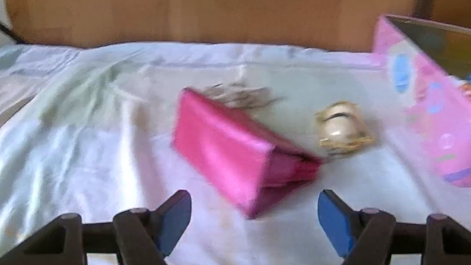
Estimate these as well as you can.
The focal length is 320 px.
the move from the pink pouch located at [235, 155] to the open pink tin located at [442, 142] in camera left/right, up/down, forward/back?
right 17.1 cm, then up 0.4 cm, then forward 4.0 cm
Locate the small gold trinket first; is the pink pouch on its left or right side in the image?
left
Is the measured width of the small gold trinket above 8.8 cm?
no
